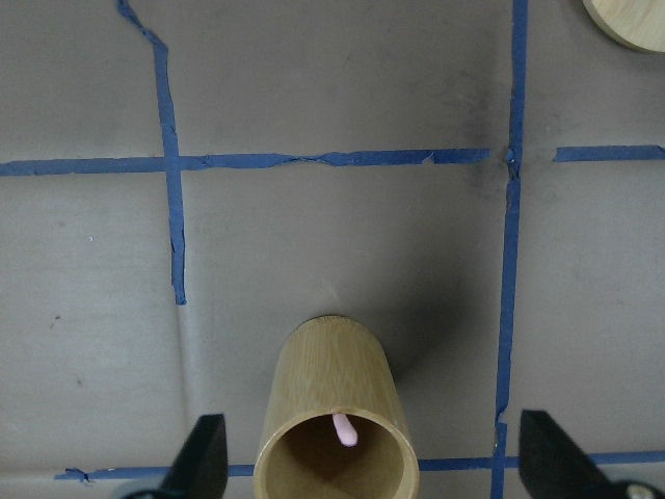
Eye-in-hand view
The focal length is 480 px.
The arm's lateral step to align the jaws with the wooden tumbler is 0.5 inches to the left.
The along-axis distance from the fingertips to the wooden tumbler works out to 4.1 inches.
